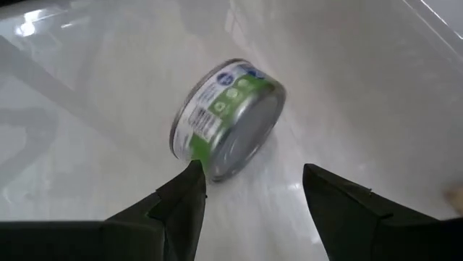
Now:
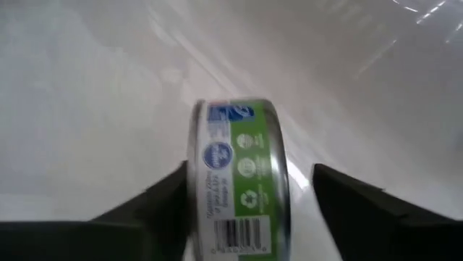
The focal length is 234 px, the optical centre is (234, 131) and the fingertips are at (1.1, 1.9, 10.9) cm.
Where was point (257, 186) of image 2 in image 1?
[228, 104]
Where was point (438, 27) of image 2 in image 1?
out of view
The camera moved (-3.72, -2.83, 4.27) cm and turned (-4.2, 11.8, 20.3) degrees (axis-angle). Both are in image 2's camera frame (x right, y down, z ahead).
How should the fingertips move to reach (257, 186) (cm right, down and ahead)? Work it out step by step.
In image 1: (228, 104)
Lens distortion: small
Without the rotation = (228, 104) rotated by (4.2, -11.8, -20.3) degrees = (167, 98)
Shift in x = 167 − 257 = -90 px
Pixels from centre = 167 − 234 = -67 px
Depth = (focal length × move right − pixels from centre × move ahead) / shift = (234 × (-3.72) − (-67) × 4.27) / (-90) = (-870.48 − (-286.09)) / (-90) = -584.39 / (-90) = 6.5 cm
Right of the camera = (x − centre x) × depth / focal length = (257 − 234) × 6.5 / 234 = 0.6 cm
Down from the camera = (y − centre y) × depth / focal length = (186 − 131) × 6.5 / 234 = 1.5 cm
Offset = (right, down, depth) − fingertips = (0.6, 1.5, 6.5) − (1.1, 1.9, 10.9) = (-0.5, -0.4, -4.4) cm
Between the fingers? no
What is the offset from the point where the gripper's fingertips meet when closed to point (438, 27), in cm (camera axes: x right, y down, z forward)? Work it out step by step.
In image 1: out of view, so can't triangulate
Depth by eye ≈ 19.1 cm
Right of the camera ≈ 16.8 cm
Down from the camera ≈ -8.6 cm
Offset = (right, down, depth) − fingertips = (16.8, -8.6, 19.1) − (1.1, 1.9, 10.9) = (15.7, -10.5, 8.2) cm
Between the fingers? no
